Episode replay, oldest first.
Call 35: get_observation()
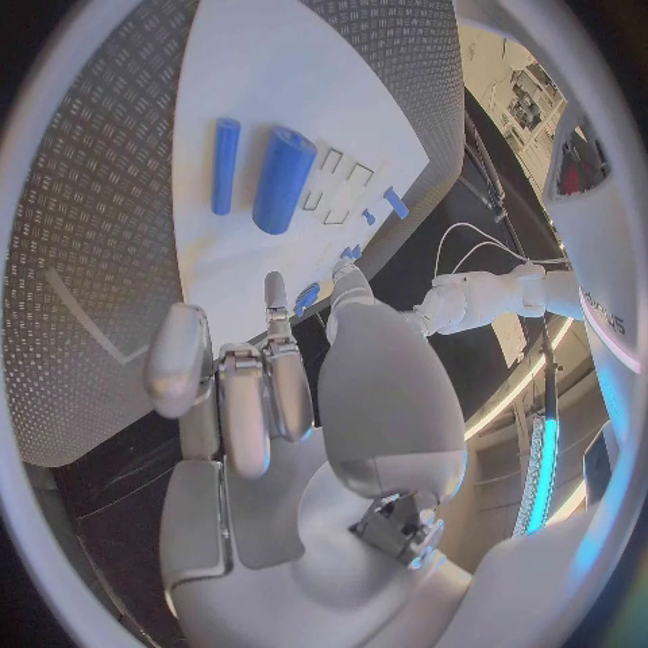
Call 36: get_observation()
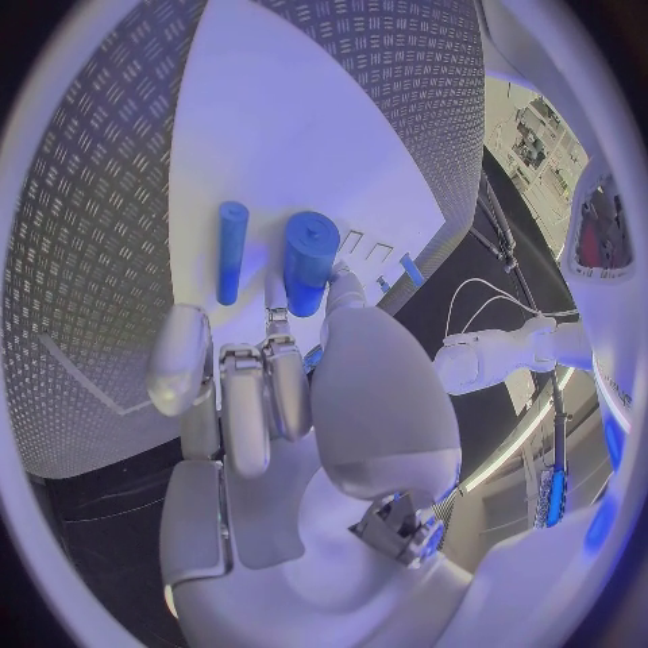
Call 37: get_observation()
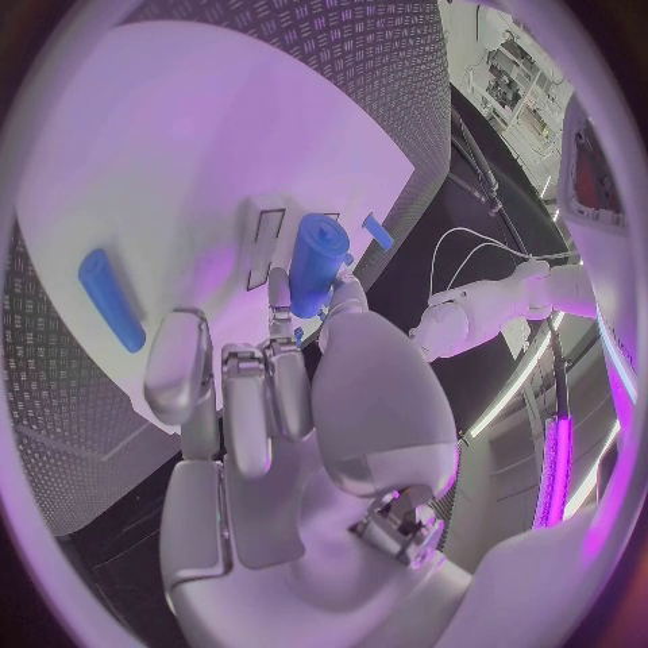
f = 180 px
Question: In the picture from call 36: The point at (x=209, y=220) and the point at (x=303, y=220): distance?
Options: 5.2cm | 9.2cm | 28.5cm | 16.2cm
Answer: 5.2cm

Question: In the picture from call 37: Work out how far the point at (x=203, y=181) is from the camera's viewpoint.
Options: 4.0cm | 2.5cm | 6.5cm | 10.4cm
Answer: 6.5cm

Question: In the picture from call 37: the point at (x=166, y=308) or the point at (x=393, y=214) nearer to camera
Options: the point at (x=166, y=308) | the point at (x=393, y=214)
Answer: the point at (x=166, y=308)

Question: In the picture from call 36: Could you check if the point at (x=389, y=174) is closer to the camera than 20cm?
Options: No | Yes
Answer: Yes

